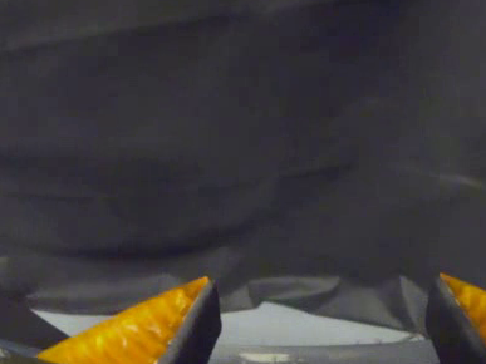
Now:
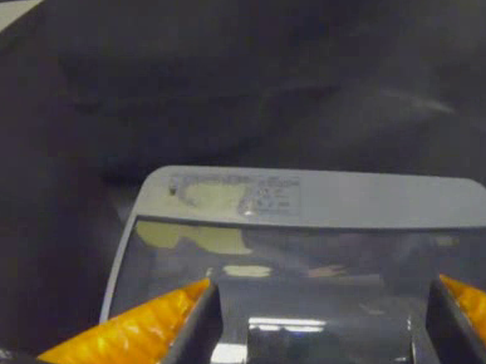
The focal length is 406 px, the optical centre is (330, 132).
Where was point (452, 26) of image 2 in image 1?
[485, 96]
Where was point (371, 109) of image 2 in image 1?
[392, 187]
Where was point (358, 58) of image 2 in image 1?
[374, 137]
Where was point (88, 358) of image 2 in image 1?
on the gripper
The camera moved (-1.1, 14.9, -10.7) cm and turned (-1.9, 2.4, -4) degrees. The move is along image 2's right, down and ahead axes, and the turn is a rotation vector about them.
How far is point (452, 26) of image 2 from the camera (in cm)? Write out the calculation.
In image 1: (485, 96)
Lens distortion: too large to triangulate
Estimated depth ≈ 66.0 cm
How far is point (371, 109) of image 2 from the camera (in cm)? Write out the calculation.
In image 1: (392, 187)
Lens distortion: too large to triangulate
Estimated depth ≈ 82.6 cm
